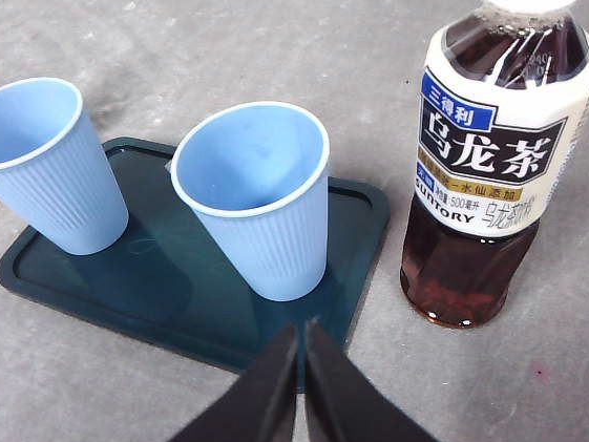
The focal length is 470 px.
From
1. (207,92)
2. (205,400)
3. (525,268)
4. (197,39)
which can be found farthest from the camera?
(197,39)

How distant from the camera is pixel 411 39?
45.7 cm

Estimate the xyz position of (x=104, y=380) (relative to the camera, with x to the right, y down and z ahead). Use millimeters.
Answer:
(-117, 99, 294)

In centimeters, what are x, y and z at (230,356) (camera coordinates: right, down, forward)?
(-3.9, 8.2, 28.6)

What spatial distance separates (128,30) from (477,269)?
0.476 metres

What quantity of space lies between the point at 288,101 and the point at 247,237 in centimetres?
22.8

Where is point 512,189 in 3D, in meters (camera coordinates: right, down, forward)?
(0.083, -0.012, 0.180)

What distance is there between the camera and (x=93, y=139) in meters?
0.304

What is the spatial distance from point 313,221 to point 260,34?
32.1 cm

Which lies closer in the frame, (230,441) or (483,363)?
(230,441)

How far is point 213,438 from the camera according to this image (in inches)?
2.84

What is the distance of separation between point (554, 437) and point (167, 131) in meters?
0.363

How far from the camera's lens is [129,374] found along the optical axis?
0.964 feet

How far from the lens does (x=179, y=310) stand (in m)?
0.311

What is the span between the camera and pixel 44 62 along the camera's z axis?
522mm

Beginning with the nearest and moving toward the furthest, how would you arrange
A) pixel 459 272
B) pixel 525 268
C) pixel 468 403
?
pixel 459 272, pixel 468 403, pixel 525 268

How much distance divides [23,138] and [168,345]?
16.9cm

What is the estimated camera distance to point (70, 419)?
28.2 cm

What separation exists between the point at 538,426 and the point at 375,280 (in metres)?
0.119

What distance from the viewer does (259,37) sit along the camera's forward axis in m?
0.495

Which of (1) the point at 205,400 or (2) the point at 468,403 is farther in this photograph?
(1) the point at 205,400

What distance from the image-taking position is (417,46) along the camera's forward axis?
449mm

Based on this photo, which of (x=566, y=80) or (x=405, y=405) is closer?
(x=566, y=80)
